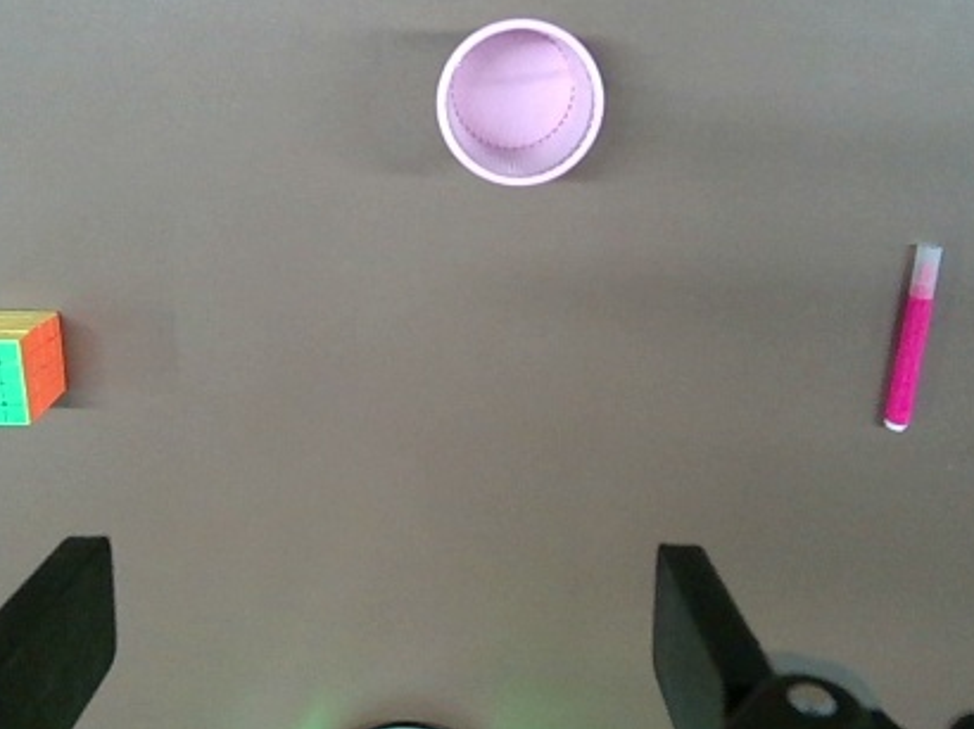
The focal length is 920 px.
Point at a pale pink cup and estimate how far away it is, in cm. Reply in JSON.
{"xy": [521, 89], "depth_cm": 58.6}
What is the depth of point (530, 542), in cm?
67.6
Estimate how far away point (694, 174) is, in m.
0.60
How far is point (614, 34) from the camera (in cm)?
58.2
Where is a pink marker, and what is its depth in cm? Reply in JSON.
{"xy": [927, 255], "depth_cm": 61.2}
